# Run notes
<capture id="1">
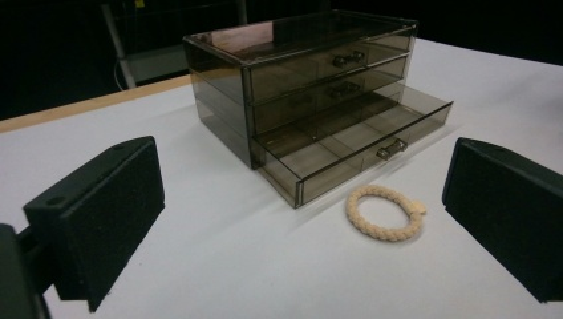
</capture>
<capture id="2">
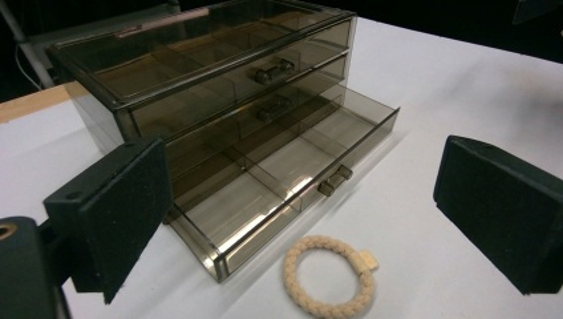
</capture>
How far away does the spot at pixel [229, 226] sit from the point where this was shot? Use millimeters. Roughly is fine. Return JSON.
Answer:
{"value_mm": 219}
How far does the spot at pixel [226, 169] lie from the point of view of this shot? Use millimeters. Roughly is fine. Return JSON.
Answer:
{"value_mm": 239}
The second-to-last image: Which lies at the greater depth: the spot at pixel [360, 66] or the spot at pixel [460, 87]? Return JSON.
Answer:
{"value": "spot at pixel [460, 87]"}
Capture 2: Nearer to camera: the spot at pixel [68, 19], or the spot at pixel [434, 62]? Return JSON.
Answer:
{"value": "spot at pixel [434, 62]"}
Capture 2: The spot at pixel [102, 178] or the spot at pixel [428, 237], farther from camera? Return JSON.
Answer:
{"value": "spot at pixel [428, 237]"}
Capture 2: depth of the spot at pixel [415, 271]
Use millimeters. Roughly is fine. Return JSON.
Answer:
{"value_mm": 193}
